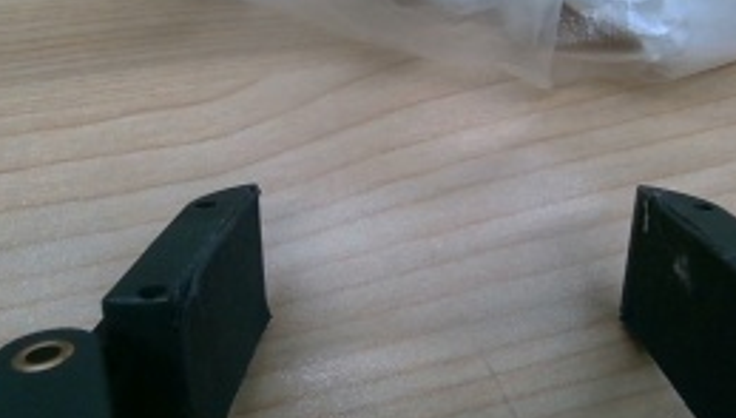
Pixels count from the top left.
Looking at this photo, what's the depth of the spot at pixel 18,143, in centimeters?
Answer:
The depth is 12.6cm.
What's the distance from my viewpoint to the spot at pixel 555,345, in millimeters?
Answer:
About 104mm.
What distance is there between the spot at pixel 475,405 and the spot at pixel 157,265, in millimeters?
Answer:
Around 57mm, point to point.
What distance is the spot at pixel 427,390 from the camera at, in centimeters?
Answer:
It's about 10.1cm away.
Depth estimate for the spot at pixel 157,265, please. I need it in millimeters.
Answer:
Estimated at 70mm.
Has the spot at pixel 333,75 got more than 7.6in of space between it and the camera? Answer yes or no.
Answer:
No
